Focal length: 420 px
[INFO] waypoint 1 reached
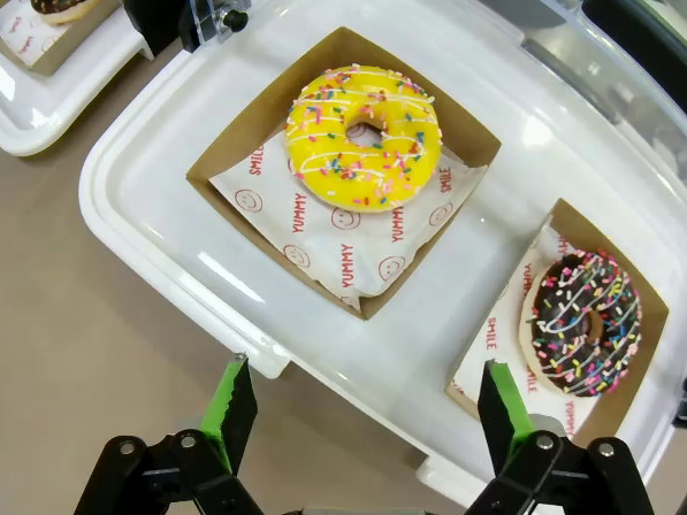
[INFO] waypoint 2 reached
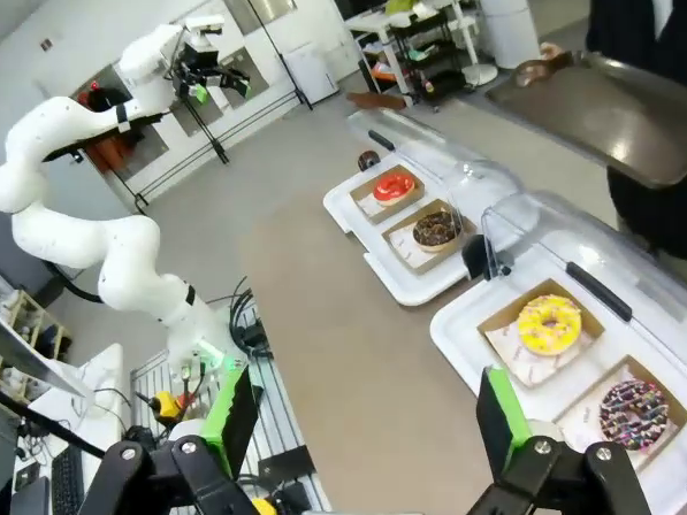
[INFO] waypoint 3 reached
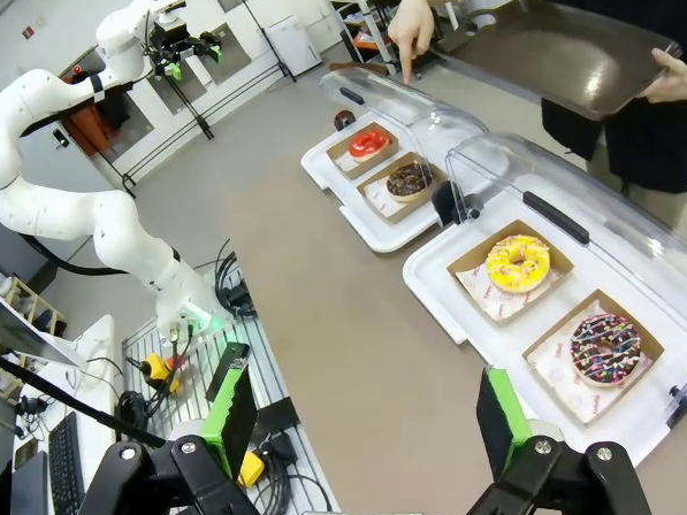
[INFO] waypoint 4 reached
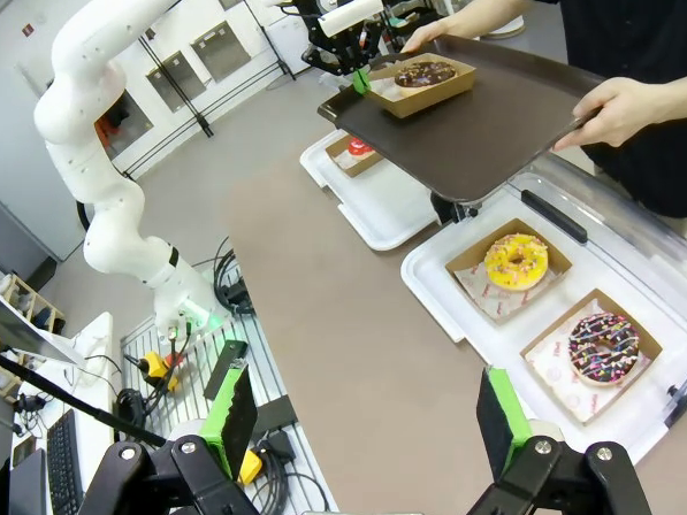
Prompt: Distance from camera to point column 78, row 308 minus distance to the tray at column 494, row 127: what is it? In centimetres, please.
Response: 247.5 centimetres

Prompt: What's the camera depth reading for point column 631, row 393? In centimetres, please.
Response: 39.5 centimetres

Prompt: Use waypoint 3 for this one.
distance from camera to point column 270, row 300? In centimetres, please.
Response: 78.6 centimetres

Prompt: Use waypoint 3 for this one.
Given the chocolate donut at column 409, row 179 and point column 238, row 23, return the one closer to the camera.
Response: the chocolate donut at column 409, row 179

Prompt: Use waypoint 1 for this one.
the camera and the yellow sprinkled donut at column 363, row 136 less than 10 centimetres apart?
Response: no

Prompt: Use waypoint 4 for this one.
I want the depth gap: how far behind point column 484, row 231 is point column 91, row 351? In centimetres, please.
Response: 41.1 centimetres

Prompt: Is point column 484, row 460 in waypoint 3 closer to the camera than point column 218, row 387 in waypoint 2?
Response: yes

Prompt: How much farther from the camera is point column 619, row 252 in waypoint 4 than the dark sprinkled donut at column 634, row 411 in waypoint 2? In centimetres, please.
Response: 13.3 centimetres

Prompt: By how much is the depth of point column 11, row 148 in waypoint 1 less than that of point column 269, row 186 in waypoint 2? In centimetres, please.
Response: 290.9 centimetres

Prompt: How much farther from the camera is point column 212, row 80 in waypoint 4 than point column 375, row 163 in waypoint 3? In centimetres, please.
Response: 290.5 centimetres

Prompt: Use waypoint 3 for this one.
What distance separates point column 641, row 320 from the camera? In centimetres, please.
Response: 45.3 centimetres

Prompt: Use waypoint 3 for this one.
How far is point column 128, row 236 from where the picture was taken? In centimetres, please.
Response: 81.9 centimetres

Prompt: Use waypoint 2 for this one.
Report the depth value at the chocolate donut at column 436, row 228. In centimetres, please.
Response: 76.1 centimetres

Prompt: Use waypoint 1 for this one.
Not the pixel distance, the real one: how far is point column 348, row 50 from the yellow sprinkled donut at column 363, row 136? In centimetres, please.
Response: 6.1 centimetres

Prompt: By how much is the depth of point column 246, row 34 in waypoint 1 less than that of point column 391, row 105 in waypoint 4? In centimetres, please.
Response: 28.8 centimetres

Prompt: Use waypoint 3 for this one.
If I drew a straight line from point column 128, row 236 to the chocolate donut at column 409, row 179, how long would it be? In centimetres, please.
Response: 59.7 centimetres

